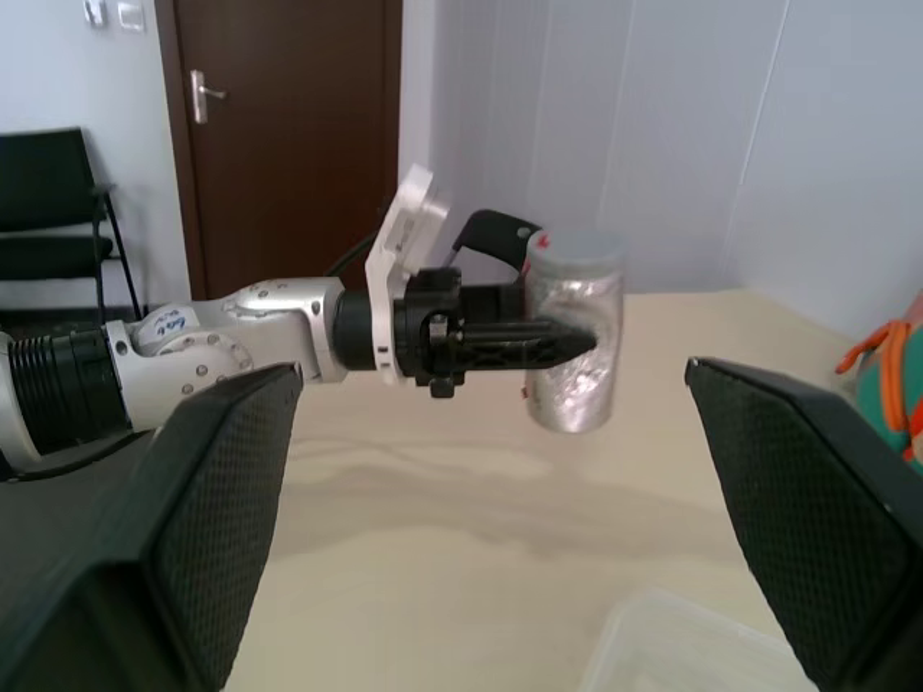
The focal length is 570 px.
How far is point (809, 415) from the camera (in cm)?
7.2
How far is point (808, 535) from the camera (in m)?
0.069
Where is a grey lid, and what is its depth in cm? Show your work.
Location: (574, 253)
Edges: (528, 253), (623, 253)
Size in the image = 623 − 528 = 95 px
True size ≈ 4.7 cm
Depth = focal length × true size ÷ size in the image = 570 × 4.7 ÷ 95 = 28.2 cm
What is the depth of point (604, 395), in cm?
31.8
